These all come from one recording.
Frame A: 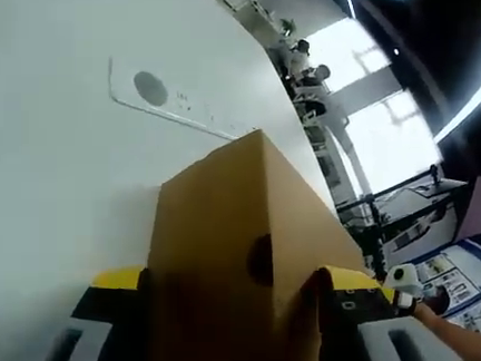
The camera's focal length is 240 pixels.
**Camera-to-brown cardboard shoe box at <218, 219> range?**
Approximately 0.3 ft.

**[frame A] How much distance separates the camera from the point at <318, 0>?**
Approximately 14.8 ft.

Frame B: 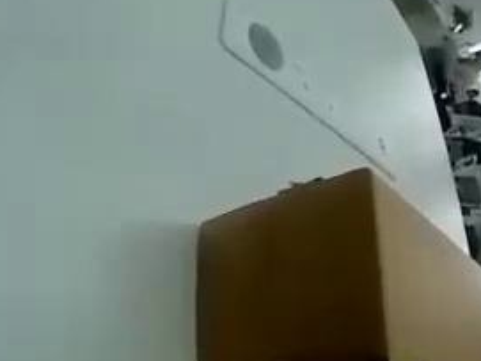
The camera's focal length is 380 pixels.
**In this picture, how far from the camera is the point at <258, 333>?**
Approximately 0.4 ft.

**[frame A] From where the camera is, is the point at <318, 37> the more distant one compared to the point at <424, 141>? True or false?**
True.

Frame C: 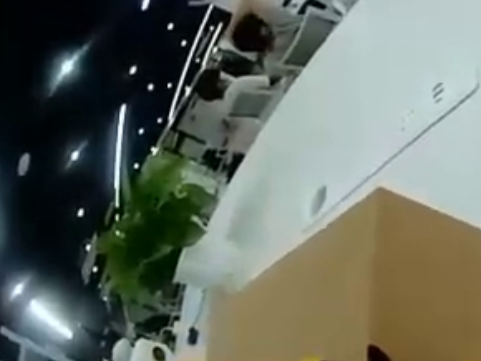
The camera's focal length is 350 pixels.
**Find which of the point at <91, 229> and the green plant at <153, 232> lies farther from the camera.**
The point at <91, 229>.

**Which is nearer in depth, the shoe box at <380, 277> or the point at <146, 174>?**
The shoe box at <380, 277>.

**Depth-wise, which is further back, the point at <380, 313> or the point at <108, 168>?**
The point at <108, 168>.

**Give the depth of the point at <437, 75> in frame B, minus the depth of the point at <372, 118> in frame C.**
8.0 ft.

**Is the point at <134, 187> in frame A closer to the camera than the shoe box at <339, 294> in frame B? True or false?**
False.

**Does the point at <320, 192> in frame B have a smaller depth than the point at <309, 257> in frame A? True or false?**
False.

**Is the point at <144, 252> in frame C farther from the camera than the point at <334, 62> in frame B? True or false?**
True.

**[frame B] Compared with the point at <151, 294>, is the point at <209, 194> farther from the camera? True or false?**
True.

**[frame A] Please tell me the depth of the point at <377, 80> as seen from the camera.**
Approximately 13.7 ft.

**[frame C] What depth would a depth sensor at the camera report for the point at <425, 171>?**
Approximately 0.8 ft.

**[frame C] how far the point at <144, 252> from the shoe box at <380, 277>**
Approximately 2.1 ft.

